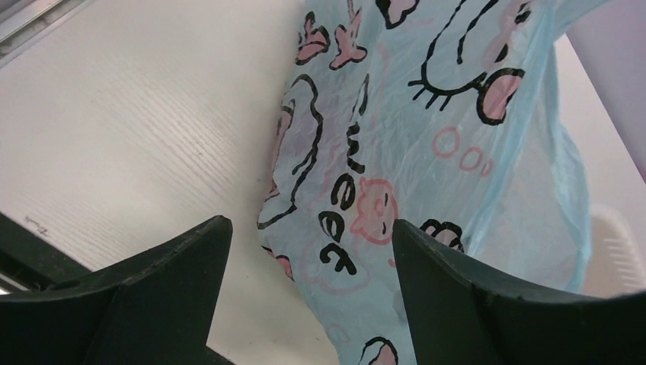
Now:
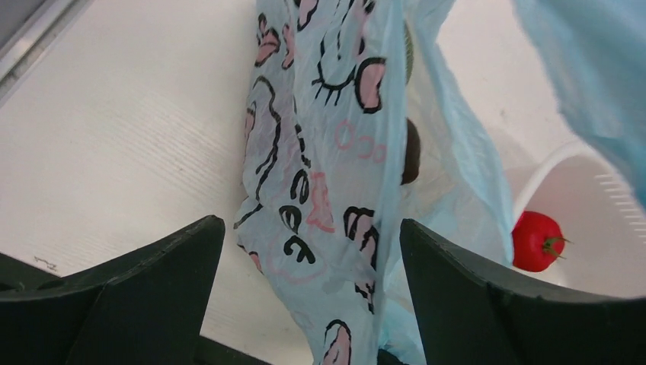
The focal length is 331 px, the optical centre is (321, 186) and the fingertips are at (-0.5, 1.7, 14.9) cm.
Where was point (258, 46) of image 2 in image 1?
[299, 45]
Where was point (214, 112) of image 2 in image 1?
[247, 102]
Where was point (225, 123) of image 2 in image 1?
[255, 117]
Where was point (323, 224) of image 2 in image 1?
[370, 235]
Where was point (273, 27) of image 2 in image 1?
[323, 27]
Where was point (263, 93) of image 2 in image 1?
[304, 91]
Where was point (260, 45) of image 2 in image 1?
[302, 43]
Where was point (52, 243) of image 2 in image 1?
[47, 205]
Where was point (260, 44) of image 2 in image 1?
[303, 43]
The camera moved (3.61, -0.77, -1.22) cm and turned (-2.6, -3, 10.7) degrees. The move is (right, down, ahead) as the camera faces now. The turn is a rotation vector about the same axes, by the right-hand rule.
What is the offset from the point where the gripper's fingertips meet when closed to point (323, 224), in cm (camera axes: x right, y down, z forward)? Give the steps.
Same point in image 1: (370, 235)
Lens distortion: small
With the camera's turn undone = (370, 235) rotated by (2.6, 3, -10.7) degrees = (394, 209)
Shift in x = 394 - 323 = 71 px
Pixels from centre = 394 - 321 = 73 px
Depth = (focal length · move right - pixels from centre · move ahead) / shift = (331 · 3.61 - 73 · (-1.22)) / 71 = (1194.91 - (-89.06)) / 71 = 1283.97 / 71 = 18.1 cm
Right of the camera = (x - centre x) · depth / focal length = (323 - 321) · 18.1 / 331 = 0.1 cm
Down from the camera = (y - centre y) · depth / focal length = (224 - 186) · 18.1 / 331 = 2.1 cm
Offset = (right, down, depth) - fingertips = (0.1, 2.1, 18.1) - (-0.5, 1.7, 14.9) = (0.6, 0.4, 3.2) cm
Between the fingers? no
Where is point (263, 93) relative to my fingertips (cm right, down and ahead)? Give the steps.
Same point in image 1: (304, 91)
Lens distortion: small
With the camera's turn undone = (304, 91) rotated by (2.6, 3, -10.7) degrees = (302, 78)
Shift in x = 302 - 263 = 39 px
Pixels from centre = 302 - 321 = -19 px
Depth = (focal length · move right - pixels from centre · move ahead) / shift = (331 · 3.61 - (-19) · (-1.22)) / 39 = (1194.91 - 23.18) / 39 = 1171.73 / 39 = 30.0 cm
Right of the camera = (x - centre x) · depth / focal length = (263 - 321) · 30.0 / 331 = -5.3 cm
Down from the camera = (y - centre y) · depth / focal length = (93 - 186) · 30.0 / 331 = -8.4 cm
Offset = (right, down, depth) - fingertips = (-5.3, -8.4, 30.0) - (-0.5, 1.7, 14.9) = (-4.8, -10.1, 15.1) cm
Between the fingers? no
